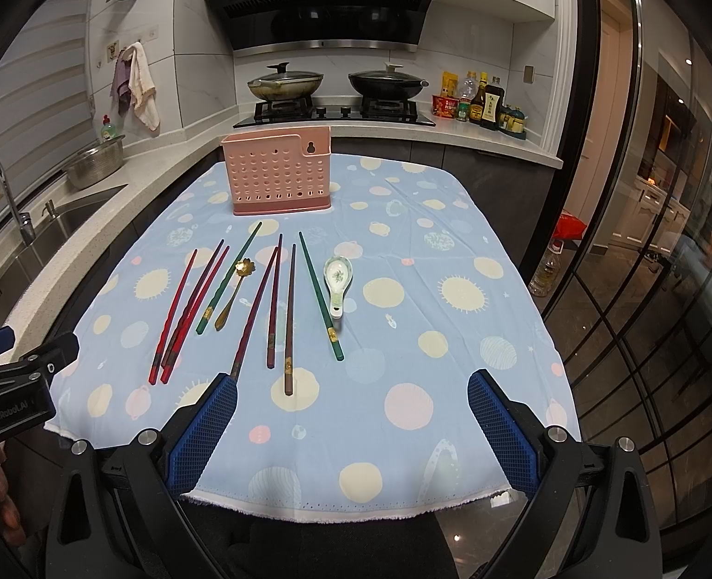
Q: what is the distance from camera to the white ceramic spoon at (337, 279) minus the distance to the blue dotted tablecloth at (445, 346)
A: about 6.6 cm
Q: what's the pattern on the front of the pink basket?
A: rows of small holes
Q: Does the camera see pixel (215, 227) at a greater distance than pixel (364, 121)?
A: no
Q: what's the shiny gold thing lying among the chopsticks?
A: a gold spoon
Q: Depth estimate for the pink perforated utensil holder at (278, 177), please.
A: about 45.1 cm
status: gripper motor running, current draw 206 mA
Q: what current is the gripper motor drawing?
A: The gripper motor is drawing 206 mA.
Q: Check whether pixel (159, 471) lies at a greater depth than the gold spoon at (234, 288).
A: no
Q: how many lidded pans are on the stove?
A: There are two lidded pans on the stove.
